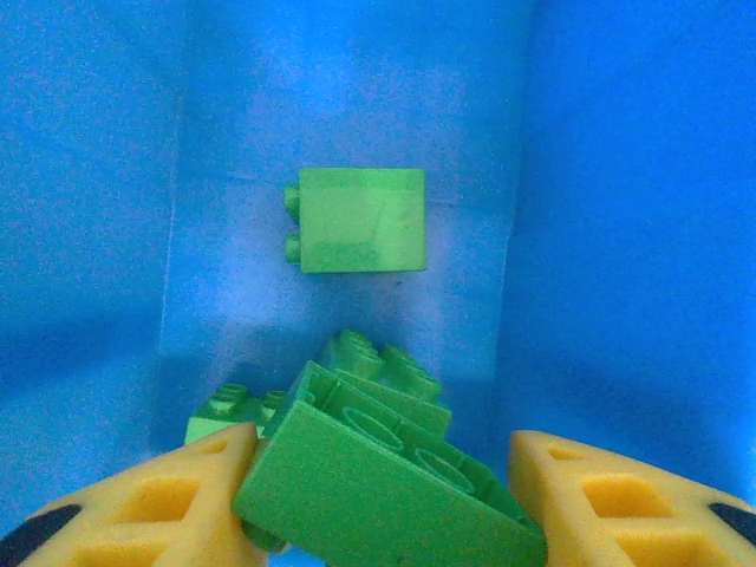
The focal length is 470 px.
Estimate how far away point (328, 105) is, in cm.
17.1
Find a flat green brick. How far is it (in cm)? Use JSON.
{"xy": [354, 496], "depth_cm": 6.7}
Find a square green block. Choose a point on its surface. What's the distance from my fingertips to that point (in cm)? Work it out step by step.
Where the fingertips would meet: at (390, 458), depth: about 9.3 cm
Square green block: at (360, 220), depth: about 13.9 cm
Forward = object depth - fingertip depth = 13.9 - 9.3 = 4.6 cm
Right of the fingertips: about -0.8 cm
Down from the fingertips: about -5.4 cm
Distance = sqrt(forward^2 + right^2 + down^2) = sqrt(4.6^2 + (-0.8)^2 + (-5.4)^2) = 7.1 cm
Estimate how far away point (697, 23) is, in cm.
9.5
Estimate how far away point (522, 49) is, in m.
0.178
